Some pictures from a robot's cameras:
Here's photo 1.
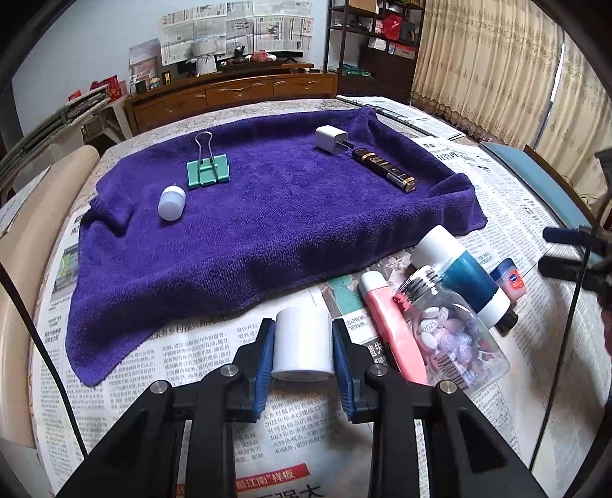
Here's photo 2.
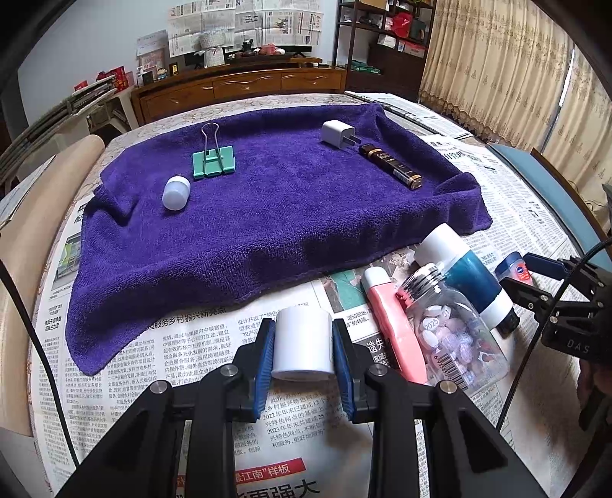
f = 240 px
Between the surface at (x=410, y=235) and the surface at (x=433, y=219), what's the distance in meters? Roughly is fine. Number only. 0.02
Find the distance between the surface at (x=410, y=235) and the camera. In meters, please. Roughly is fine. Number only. 0.16
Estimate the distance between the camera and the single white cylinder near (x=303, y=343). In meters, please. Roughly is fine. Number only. 0.10
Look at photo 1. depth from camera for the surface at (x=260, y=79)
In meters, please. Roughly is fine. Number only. 1.44
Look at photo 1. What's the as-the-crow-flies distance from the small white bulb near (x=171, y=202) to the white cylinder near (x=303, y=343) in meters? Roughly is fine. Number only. 0.15
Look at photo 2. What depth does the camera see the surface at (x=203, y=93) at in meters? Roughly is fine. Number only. 1.36
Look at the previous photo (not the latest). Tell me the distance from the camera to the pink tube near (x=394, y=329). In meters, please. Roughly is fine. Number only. 0.12
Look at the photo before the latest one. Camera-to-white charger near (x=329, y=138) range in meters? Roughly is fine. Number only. 0.23
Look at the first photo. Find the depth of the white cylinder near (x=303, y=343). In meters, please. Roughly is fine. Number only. 0.10
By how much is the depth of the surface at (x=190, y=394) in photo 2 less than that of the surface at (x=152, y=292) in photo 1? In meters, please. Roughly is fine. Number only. 0.04
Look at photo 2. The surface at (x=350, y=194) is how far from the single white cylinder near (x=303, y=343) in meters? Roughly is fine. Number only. 0.14
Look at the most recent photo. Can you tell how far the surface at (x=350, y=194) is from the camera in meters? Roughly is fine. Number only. 0.19
